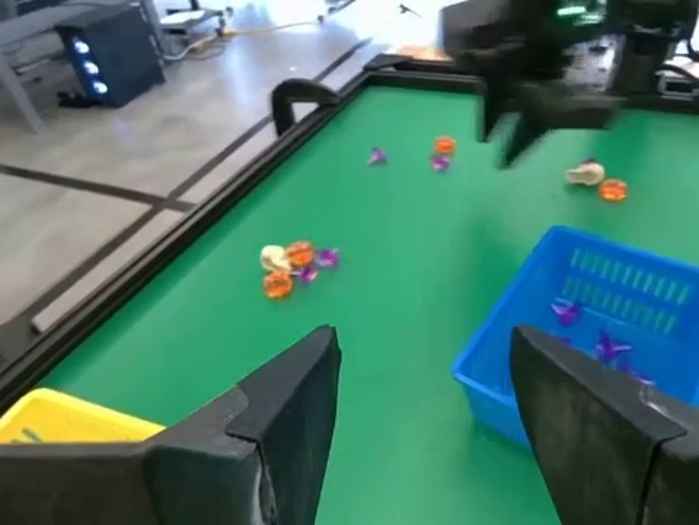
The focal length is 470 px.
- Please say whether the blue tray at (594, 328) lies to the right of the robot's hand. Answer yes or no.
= Yes.
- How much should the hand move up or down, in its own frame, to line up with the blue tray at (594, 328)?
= Down by 9.9 cm.
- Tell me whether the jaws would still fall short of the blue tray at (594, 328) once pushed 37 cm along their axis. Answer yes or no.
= No.
